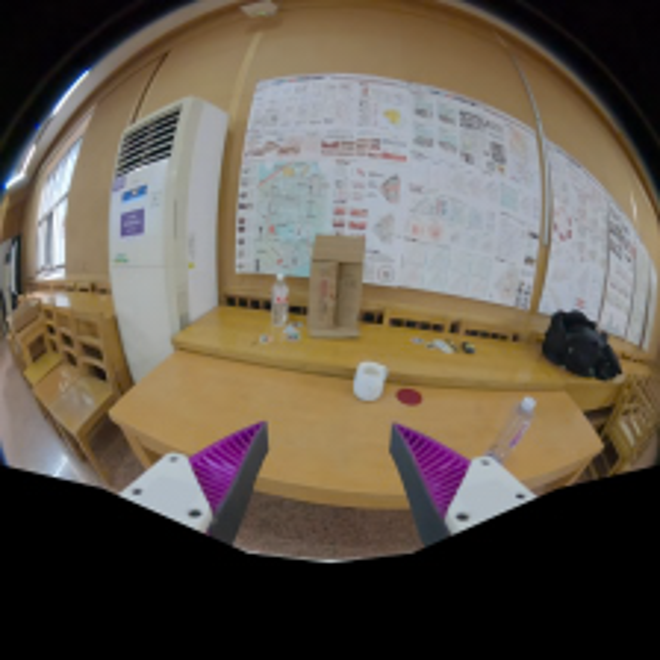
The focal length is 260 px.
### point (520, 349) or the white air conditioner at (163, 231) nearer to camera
the white air conditioner at (163, 231)

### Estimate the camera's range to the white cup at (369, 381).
73.9 cm

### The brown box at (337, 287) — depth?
111.1 cm

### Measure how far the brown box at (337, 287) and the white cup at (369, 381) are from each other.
50.8 cm

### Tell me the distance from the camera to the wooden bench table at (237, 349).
90.3 cm

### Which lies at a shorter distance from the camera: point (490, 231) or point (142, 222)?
point (142, 222)

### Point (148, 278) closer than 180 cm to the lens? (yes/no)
yes

